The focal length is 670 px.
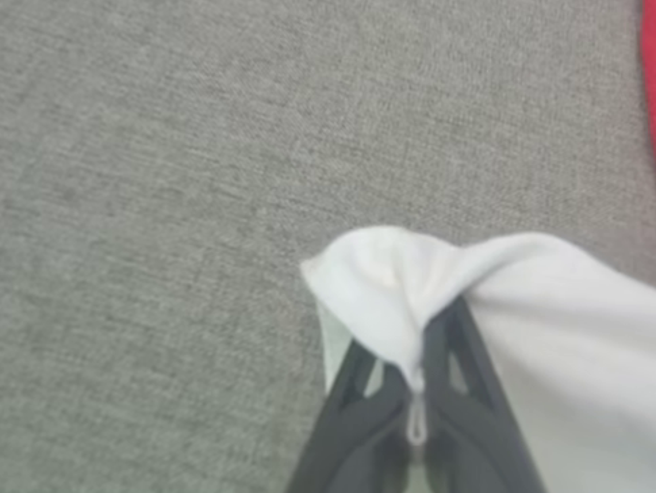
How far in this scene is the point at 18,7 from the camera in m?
0.172

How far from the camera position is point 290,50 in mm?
175

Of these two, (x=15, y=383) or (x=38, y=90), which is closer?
(x=15, y=383)

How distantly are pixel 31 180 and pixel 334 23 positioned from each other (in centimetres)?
8.8

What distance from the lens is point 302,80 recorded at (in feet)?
0.551

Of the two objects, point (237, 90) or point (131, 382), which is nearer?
point (131, 382)

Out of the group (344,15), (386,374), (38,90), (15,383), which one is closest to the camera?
(386,374)

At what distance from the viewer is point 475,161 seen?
6.24 inches

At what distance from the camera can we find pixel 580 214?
6.00 inches

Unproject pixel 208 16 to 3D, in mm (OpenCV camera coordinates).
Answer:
(-30, -59, 178)

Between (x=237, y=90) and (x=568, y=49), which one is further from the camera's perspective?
(x=568, y=49)

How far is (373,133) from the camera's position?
6.30 inches

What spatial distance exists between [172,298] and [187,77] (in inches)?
2.38

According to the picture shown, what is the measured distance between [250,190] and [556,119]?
0.279 ft

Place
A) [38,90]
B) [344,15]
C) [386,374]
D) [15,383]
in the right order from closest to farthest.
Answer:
[386,374], [15,383], [38,90], [344,15]

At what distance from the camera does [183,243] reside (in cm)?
13.6

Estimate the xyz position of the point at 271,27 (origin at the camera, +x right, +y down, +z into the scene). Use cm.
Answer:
(-1.4, -5.8, 17.9)

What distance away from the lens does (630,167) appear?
6.47 inches

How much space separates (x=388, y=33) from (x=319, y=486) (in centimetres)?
14.5

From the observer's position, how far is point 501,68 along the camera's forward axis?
182 mm

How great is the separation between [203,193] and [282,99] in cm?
3.4

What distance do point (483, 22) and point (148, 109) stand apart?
0.102 meters

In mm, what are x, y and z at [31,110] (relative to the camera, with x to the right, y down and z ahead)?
(-62, -29, 152)
